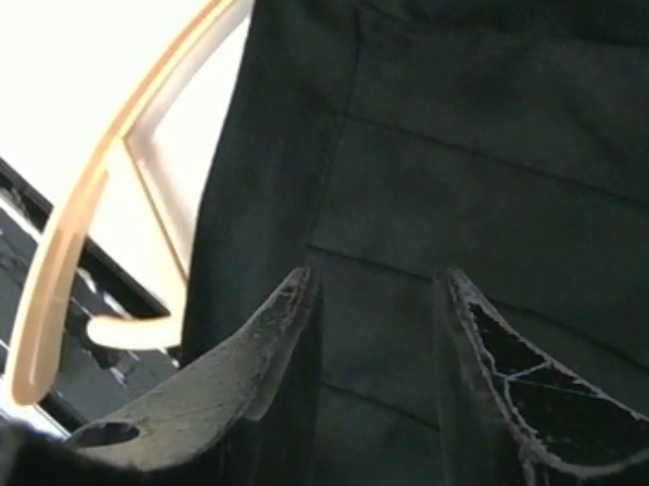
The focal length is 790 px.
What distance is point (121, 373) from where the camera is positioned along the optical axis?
272 millimetres

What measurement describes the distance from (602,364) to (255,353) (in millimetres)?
149

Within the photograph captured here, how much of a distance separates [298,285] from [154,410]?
51 millimetres

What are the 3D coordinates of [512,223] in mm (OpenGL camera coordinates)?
(53, 5, -219)

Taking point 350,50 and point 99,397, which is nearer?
point 350,50

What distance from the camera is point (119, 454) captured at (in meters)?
0.071

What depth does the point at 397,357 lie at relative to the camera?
23.4 cm

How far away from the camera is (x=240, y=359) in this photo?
0.100 metres

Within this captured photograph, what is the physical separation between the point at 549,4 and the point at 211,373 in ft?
0.460

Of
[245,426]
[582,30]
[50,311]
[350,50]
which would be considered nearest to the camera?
[245,426]

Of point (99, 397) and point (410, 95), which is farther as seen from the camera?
point (99, 397)

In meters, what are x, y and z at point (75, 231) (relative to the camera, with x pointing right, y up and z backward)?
(-0.078, 0.004, -0.256)

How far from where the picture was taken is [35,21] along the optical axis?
24.9 centimetres

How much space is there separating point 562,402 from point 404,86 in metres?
0.144

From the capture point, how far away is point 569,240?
215 mm

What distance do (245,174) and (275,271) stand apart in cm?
2.9

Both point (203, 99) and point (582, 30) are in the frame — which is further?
point (203, 99)

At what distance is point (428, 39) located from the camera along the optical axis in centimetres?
20.1

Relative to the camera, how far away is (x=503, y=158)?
216 mm

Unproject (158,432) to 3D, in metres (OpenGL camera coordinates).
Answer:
(-0.015, -0.017, -0.076)

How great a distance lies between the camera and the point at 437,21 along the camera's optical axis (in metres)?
0.197

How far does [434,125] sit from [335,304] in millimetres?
60

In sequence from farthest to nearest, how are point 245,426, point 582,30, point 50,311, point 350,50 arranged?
1. point 50,311
2. point 350,50
3. point 582,30
4. point 245,426
